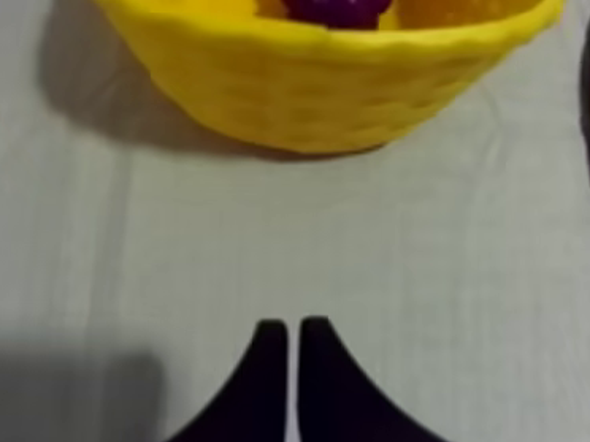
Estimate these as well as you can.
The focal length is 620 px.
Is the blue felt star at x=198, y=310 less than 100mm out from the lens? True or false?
This image doesn't seem to have a blue felt star in it.
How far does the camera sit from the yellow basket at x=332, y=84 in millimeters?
around 220mm
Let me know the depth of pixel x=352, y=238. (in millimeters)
around 291mm
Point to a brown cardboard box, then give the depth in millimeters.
This photo doesn't show any brown cardboard box.
